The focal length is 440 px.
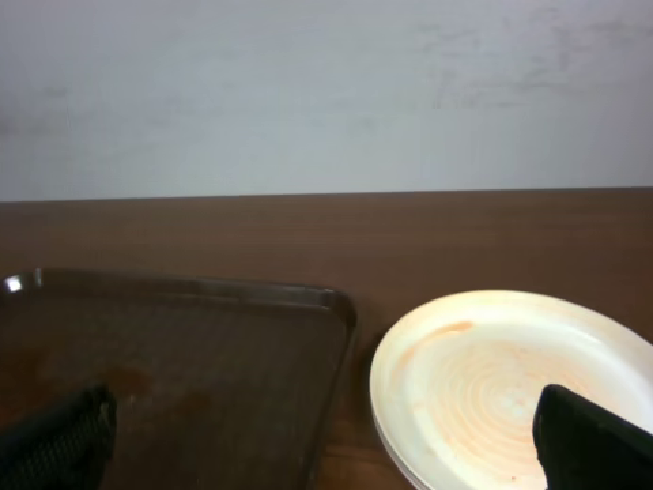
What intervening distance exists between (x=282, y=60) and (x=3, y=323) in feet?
1.390

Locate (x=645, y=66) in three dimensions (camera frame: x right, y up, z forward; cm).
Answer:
(35.2, 19.7, 48.4)

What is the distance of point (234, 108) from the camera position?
0.596 meters

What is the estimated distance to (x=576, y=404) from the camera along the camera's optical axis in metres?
0.082

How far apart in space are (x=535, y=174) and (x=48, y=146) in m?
0.718

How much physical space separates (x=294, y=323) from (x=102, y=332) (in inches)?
6.95

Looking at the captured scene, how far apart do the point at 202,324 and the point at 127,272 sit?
13.9 cm

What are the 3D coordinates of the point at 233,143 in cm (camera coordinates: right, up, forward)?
(-13.2, 14.3, 62.3)

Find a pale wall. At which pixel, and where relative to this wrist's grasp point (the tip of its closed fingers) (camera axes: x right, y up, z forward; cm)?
(301,82), offset (-3.1, 24.2, 46.8)

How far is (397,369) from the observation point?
309mm

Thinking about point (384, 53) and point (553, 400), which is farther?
point (384, 53)

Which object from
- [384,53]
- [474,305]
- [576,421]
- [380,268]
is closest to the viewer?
[576,421]

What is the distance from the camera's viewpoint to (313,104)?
573 millimetres

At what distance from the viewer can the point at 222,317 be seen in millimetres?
399

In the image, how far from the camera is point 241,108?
0.595 m

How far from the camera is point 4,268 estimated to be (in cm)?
52.5

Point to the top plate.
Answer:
(483, 387)

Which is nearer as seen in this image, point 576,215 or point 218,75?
point 576,215

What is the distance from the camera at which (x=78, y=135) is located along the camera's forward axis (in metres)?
0.663
